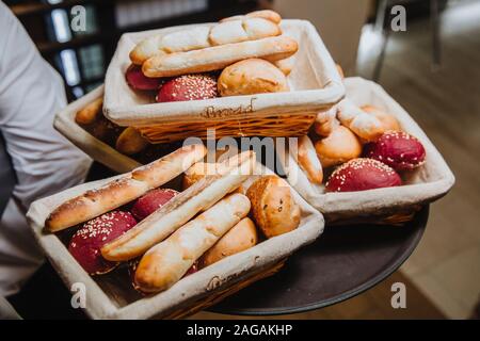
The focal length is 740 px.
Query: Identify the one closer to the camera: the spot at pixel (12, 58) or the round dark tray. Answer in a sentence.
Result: From the camera's viewpoint, the closer of the spot at pixel (12, 58) and the round dark tray is the round dark tray.
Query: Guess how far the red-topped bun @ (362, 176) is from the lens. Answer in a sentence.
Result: The red-topped bun @ (362, 176) sits 75.8 centimeters from the camera.
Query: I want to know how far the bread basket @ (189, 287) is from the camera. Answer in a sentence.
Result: The camera depth at the bread basket @ (189, 287) is 65.5 centimeters.
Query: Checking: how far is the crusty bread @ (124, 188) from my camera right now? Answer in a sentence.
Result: The crusty bread @ (124, 188) has a depth from the camera of 71.8 centimeters.
